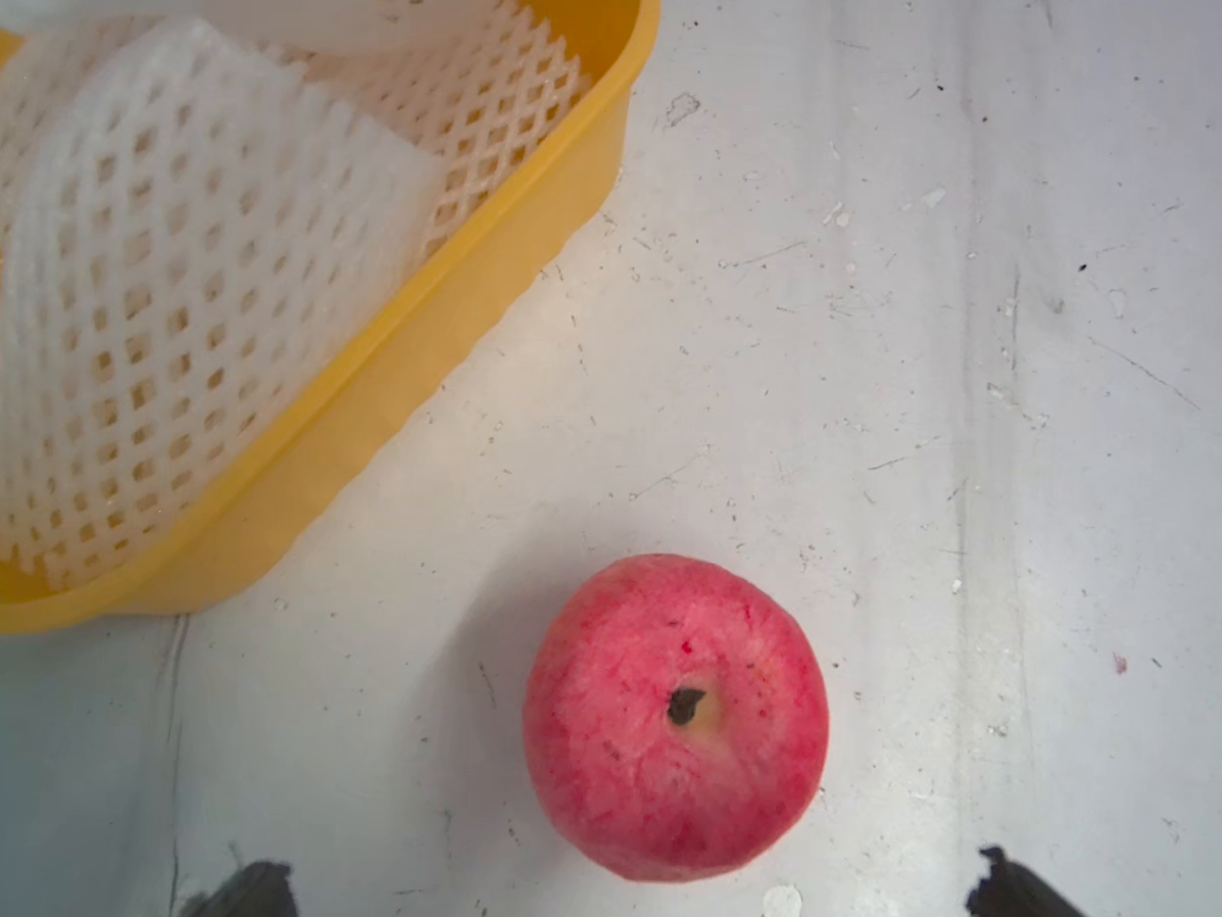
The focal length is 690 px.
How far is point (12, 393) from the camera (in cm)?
15.5
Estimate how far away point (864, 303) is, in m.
0.24
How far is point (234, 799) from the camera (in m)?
0.20
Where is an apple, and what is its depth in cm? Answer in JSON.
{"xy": [678, 723], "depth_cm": 14.4}
